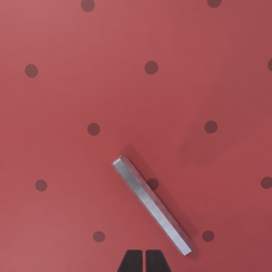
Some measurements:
How far does the driver bit sit from the gripper fingertips?
Options: 2.3 inches | 1.1 inches
Answer: 1.1 inches
